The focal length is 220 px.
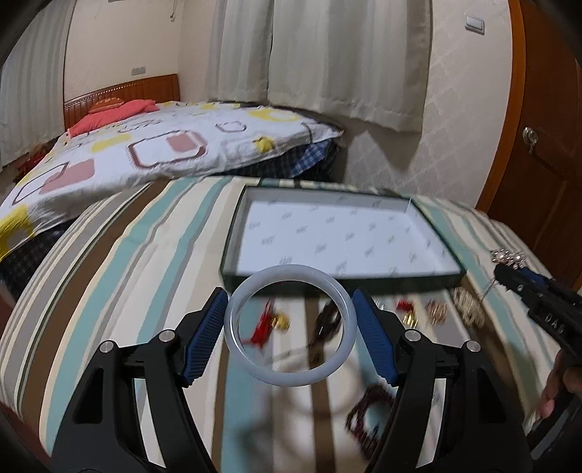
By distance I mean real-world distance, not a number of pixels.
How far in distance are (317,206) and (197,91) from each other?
7.263ft

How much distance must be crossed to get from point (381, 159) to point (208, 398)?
105.9cm

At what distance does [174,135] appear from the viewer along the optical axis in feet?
2.125

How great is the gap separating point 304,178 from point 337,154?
309 millimetres

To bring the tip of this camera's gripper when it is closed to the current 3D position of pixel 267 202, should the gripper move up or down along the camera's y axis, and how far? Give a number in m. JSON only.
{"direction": "up", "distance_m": 0.094}

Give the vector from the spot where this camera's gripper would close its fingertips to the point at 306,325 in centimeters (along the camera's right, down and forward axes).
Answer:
(1.6, 5.9, 8.8)

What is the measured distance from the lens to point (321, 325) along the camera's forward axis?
0.681 feet

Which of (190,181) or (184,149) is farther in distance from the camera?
(184,149)

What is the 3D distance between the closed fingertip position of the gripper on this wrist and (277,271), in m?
0.016

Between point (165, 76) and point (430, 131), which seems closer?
point (430, 131)

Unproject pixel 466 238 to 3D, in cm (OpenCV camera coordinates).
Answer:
(37.9, 0.8, 37.9)

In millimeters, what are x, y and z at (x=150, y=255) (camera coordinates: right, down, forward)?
(-198, 29, 271)

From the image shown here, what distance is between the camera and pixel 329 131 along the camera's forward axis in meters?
0.949

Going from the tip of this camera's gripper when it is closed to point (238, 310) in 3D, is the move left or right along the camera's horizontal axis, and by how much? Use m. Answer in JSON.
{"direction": "left", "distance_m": 0.029}

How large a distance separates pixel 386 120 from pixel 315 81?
0.379 metres

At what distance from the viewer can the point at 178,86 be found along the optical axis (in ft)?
6.395

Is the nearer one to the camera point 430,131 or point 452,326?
point 452,326

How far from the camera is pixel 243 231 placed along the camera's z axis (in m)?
0.333

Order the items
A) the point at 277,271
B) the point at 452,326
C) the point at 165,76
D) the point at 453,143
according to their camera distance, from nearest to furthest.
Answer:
the point at 277,271, the point at 452,326, the point at 453,143, the point at 165,76

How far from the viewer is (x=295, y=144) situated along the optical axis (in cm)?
84.9

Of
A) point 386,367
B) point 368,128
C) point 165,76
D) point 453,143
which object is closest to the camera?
point 386,367

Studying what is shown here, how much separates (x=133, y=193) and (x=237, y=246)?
0.333 m

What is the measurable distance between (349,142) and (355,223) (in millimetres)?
797

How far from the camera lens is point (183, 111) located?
1.179 meters

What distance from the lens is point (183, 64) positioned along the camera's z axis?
1751 mm

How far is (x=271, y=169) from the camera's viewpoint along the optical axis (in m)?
0.843

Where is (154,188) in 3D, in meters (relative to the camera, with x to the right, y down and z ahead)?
(-0.314, -0.107, 0.441)
